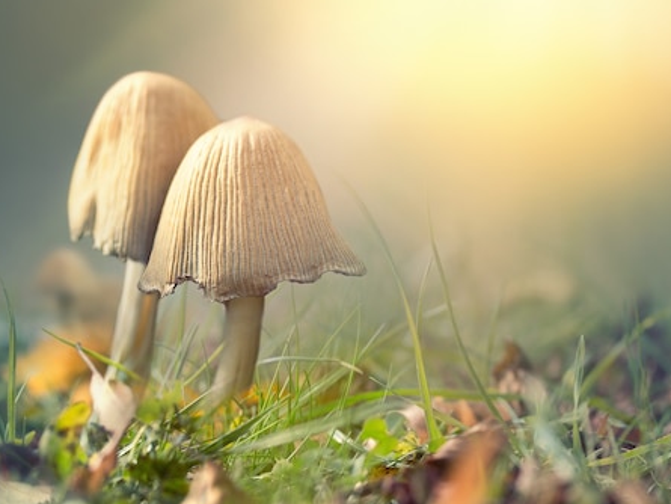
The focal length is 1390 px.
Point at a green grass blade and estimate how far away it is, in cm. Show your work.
Location: (415, 334)
Opposite edges: (355, 195), (439, 445)
Apparent size = sqrt((439 - 355)^2 + (445 - 195)^2) = 264 px
Actual size ≈ 3.9 cm
Depth = focal length * actual size / apparent size = 1390 * 3.9 / 264 = 20.5 cm
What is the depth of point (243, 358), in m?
0.25
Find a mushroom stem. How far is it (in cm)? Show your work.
Location: (133, 328)
Opposite edges: (130, 381), (137, 261)
Apparent size = sqrt((137 - 130)^2 + (381 - 261)^2) = 120 px
Actual size ≈ 2.3 cm
Depth = focal length * actual size / apparent size = 1390 * 2.3 / 120 = 26.6 cm
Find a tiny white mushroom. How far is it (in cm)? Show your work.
Location: (131, 190)
Opposite edges: (113, 378), (147, 73)
Apparent size = sqrt((147 - 113)^2 + (378 - 73)^2) = 307 px
Actual size ≈ 5.7 cm
Depth = focal length * actual size / apparent size = 1390 * 5.7 / 307 = 25.8 cm
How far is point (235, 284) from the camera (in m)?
0.23
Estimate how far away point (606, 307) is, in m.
0.34
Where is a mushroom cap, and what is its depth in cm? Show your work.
Location: (243, 218)
Opposite edges: (156, 239), (321, 202)
Apparent size = sqrt((321 - 156)^2 + (239 - 202)^2) = 169 px
Actual size ≈ 2.9 cm
Depth = focal length * actual size / apparent size = 1390 * 2.9 / 169 = 23.9 cm
